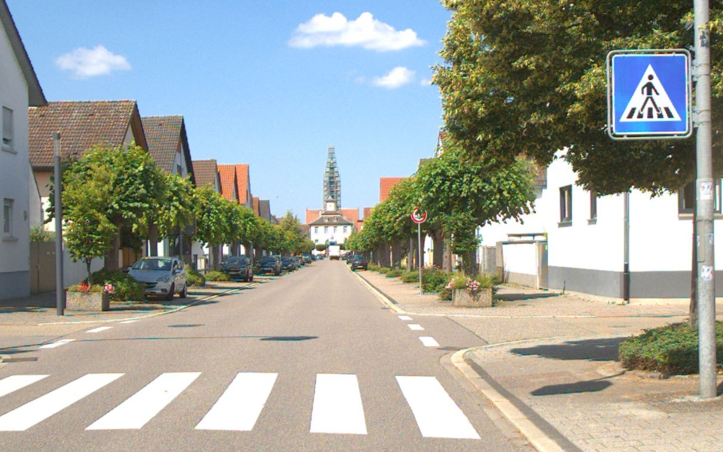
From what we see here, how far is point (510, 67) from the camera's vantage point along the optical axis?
11771 millimetres

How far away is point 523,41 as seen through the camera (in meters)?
11.4

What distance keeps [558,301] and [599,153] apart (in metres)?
16.8

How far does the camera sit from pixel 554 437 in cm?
835

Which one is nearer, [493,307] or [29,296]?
[493,307]

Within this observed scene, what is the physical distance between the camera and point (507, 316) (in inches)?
939

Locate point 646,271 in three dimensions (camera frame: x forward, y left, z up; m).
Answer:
(25.78, -7.56, -1.16)

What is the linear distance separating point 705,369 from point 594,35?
3.76 metres

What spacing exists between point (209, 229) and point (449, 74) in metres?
35.9

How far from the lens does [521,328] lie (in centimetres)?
1952

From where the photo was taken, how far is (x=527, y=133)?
42.9 ft

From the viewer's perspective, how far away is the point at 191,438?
8.16 meters

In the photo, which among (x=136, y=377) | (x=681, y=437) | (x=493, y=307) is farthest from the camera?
(x=493, y=307)

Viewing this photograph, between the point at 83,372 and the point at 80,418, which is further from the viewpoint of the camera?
the point at 83,372

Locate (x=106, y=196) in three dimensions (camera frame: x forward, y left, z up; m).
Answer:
(27.91, 7.34, 0.81)

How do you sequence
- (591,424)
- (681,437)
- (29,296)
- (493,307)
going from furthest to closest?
(29,296), (493,307), (591,424), (681,437)

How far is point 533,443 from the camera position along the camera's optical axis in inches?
323

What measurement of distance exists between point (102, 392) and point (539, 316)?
1439cm

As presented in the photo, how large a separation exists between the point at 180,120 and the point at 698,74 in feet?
190

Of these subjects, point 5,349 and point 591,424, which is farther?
point 5,349

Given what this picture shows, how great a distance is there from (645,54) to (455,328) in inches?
377

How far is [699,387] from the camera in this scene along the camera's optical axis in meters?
10.1

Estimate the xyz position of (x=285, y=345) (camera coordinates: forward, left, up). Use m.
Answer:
(16.36, 1.28, -1.92)
